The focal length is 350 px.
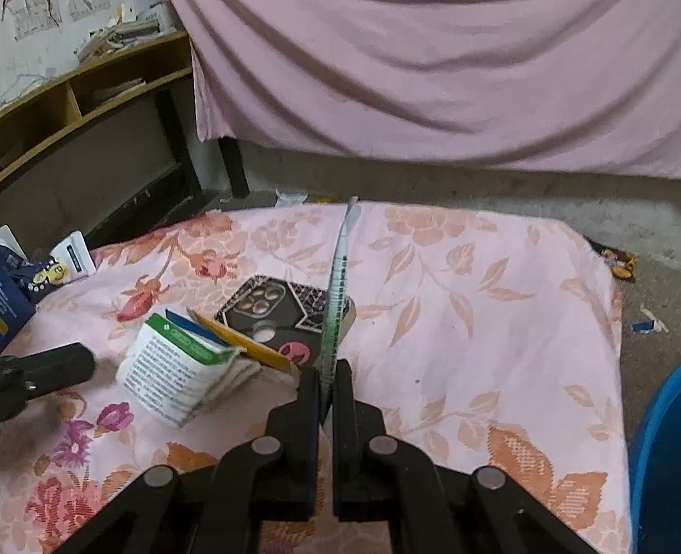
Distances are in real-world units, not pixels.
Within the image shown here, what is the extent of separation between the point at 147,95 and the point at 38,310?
2.932 ft

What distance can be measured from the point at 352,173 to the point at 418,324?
1.030 m

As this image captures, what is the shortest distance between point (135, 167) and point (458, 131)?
118.0cm

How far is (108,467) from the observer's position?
0.361 feet

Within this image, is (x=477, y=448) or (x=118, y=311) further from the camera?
(x=118, y=311)

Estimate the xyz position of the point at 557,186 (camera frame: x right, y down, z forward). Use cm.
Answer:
(65.2, -27.8, 86.4)

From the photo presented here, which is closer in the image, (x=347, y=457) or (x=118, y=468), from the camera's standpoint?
(x=347, y=457)

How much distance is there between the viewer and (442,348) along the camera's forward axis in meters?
0.160

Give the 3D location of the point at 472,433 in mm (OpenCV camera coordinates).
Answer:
(54, 62, 120)

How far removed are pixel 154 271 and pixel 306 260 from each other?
0.119m

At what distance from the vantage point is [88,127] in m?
0.658

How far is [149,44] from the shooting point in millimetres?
713

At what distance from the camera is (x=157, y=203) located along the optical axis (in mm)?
1253

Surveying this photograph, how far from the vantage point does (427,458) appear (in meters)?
0.070

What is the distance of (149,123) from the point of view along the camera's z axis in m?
1.157

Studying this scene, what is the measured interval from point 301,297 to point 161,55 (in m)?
1.126

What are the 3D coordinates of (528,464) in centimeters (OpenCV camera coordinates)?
(7.3, 7.0, 10.3)

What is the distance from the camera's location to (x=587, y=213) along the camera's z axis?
34.08 inches

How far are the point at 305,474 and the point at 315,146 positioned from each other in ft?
3.296

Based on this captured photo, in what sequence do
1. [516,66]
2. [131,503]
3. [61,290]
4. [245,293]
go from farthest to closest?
[516,66] > [61,290] > [245,293] > [131,503]

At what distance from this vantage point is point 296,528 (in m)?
0.098

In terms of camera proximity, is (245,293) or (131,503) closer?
(131,503)

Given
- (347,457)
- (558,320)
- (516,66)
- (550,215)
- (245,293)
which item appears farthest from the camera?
(550,215)
